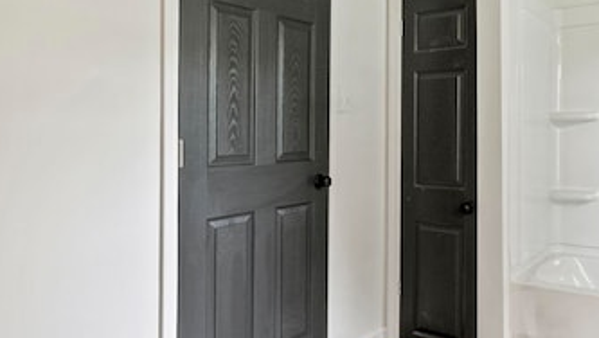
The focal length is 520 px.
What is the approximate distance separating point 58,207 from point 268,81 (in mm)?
957

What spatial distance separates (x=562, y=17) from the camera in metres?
3.06

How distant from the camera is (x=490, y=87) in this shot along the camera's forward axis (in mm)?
2530

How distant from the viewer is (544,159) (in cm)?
300

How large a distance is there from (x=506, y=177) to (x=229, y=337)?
1501mm

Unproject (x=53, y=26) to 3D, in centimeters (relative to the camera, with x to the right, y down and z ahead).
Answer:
(-71, -43, 166)

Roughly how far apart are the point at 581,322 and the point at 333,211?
1329 mm

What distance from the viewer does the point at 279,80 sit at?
7.66 feet

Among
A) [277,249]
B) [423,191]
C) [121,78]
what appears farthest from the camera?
[423,191]

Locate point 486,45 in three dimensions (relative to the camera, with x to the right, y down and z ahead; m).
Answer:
(0.97, -0.64, 2.53)

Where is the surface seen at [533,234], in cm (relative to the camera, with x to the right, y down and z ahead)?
(136, 38, 287)

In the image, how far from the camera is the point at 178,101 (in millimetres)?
1972

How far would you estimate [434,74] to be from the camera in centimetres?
279

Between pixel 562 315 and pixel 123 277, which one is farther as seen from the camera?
pixel 562 315

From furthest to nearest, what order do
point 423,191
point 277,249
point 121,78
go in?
point 423,191 > point 277,249 > point 121,78

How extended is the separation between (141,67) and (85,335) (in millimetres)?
873

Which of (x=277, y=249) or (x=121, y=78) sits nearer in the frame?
(x=121, y=78)

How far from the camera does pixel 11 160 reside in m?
1.60

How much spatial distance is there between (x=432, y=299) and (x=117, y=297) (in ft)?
5.53

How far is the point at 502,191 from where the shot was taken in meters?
2.52

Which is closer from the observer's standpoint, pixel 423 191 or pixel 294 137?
pixel 294 137

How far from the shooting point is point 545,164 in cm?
303

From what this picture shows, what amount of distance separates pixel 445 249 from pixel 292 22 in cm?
145
